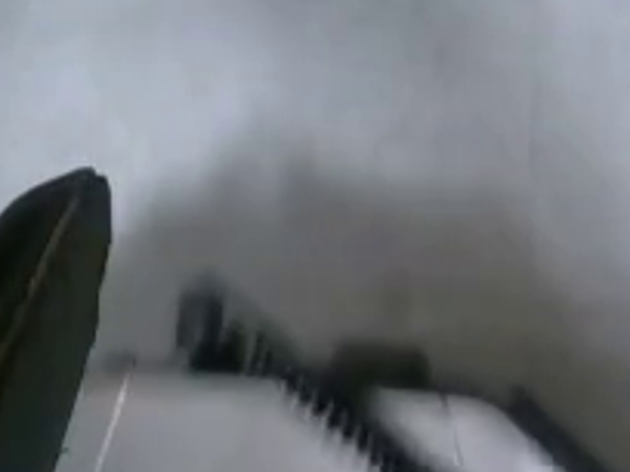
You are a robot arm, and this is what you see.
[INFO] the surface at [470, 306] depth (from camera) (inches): 29.0
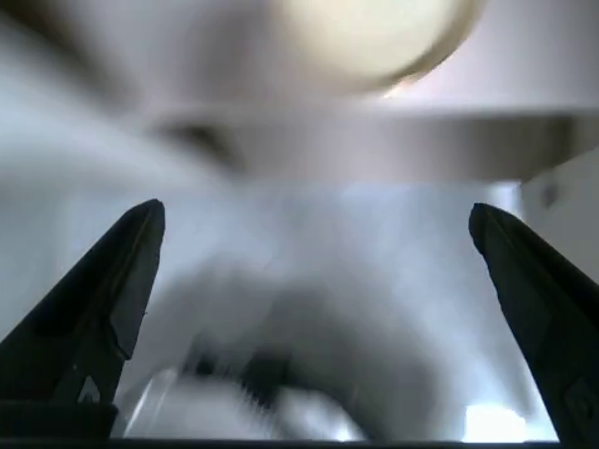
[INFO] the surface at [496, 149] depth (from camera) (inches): 22.9
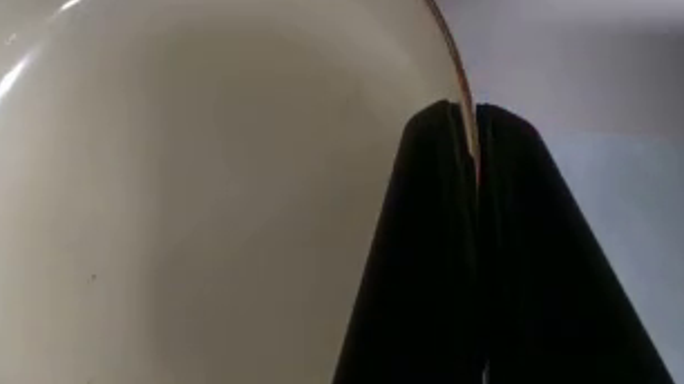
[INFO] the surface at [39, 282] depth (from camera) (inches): 7.3
